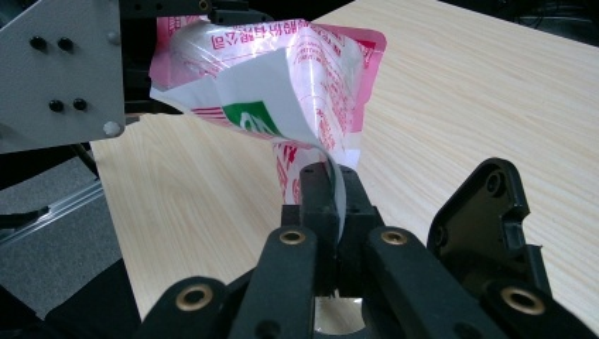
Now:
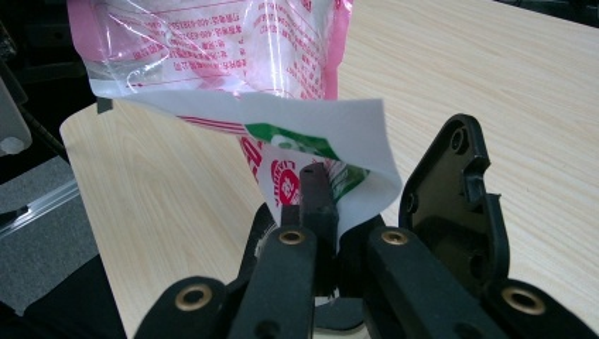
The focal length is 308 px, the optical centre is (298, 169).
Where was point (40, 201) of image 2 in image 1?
[60, 202]
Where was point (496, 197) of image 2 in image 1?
[537, 247]
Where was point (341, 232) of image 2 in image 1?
moved
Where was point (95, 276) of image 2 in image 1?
[116, 284]
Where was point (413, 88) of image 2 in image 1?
[435, 110]
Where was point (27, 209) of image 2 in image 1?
[48, 210]
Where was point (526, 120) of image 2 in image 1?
[551, 148]
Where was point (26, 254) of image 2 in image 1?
[44, 254]
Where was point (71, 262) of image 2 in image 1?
[86, 263]
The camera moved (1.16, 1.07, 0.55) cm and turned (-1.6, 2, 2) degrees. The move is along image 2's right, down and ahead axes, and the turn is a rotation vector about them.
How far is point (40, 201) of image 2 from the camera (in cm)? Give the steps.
In image 1: (60, 202)
Lens distortion: small
With the camera's turn undone = (60, 202) rotated by (1.6, -2, -2) degrees = (44, 203)
Disparity in x = 44 - 40 = 4 px, too small to triangulate
Estimated depth: about 118.6 cm
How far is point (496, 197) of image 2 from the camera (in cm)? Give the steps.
In image 1: (537, 247)
Lens distortion: small
With the camera's turn undone = (537, 247) rotated by (1.6, -2, -2) degrees = (521, 228)
Disparity in y = 228 - 197 = 31 px
Pixels from centre = 228 - 169 = 59 px
Depth = (focal length * move down - pixels from centre * move ahead) / disparity = (308 * 1.07 - 59 * 0.55) / 31 = (329.56 - 32.45) / 31 = 297.11 / 31 = 9.6 cm
